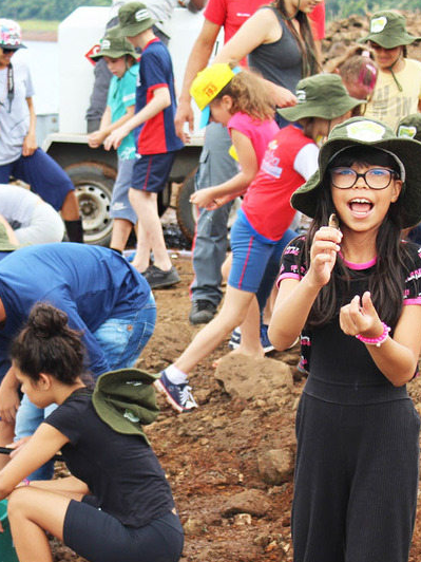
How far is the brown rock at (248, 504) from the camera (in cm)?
458.2
